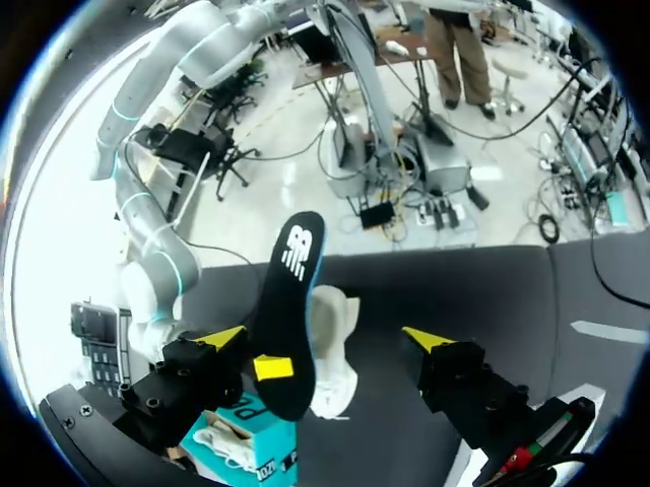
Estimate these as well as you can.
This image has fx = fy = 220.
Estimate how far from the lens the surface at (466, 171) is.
86.2 cm
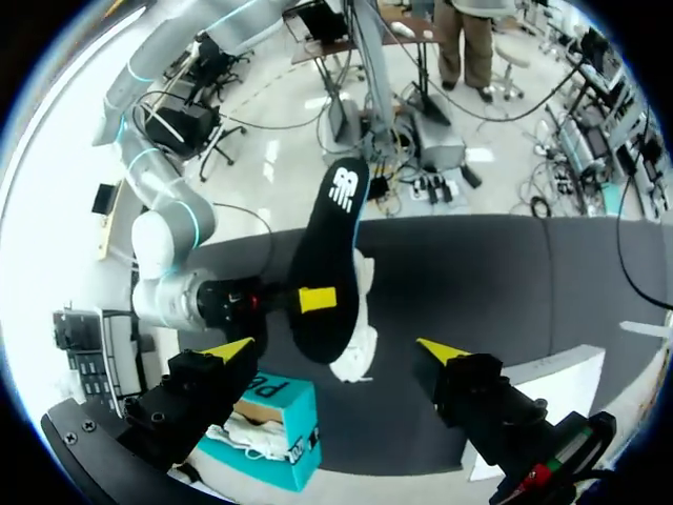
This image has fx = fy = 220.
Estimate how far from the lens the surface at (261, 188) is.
160.7 cm
